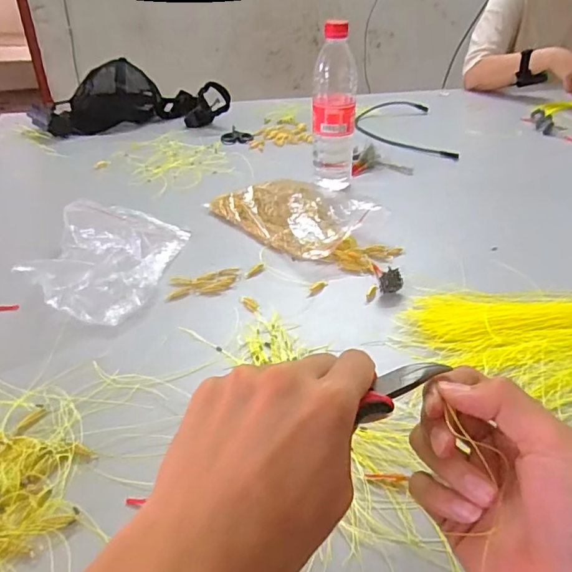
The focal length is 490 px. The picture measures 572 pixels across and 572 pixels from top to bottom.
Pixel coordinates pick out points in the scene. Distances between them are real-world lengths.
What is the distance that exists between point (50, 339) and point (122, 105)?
702mm

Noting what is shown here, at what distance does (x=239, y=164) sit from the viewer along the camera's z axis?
2.617 feet

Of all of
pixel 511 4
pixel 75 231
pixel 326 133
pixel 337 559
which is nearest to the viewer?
pixel 337 559

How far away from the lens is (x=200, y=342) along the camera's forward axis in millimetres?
454

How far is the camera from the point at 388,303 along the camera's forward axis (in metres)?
0.512

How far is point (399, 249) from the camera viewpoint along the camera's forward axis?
1.950 ft

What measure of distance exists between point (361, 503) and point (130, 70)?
0.945m

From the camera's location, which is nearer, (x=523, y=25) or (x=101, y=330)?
(x=101, y=330)

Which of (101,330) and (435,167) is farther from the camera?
(435,167)

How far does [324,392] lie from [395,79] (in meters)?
2.029

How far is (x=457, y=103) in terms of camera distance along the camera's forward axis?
1163 mm

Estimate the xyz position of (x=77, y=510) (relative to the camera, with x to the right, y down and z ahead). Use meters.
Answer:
(-0.132, 0.142, 0.311)

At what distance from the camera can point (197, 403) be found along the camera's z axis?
9.49 inches

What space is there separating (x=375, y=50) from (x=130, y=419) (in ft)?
6.138

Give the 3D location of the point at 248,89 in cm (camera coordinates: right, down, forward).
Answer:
(-14.3, -74.5, 186.5)

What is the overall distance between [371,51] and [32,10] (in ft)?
3.885

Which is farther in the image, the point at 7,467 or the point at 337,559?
the point at 7,467

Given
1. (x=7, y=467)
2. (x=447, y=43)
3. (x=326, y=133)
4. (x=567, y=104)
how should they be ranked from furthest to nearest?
(x=447, y=43) → (x=567, y=104) → (x=326, y=133) → (x=7, y=467)

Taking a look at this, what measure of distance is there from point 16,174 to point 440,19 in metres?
1.726

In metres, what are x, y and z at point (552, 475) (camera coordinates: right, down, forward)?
(0.114, 0.081, 0.211)

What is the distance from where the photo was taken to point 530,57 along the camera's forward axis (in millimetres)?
1121

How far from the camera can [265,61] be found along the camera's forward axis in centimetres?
182.6

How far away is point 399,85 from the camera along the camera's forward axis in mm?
2028
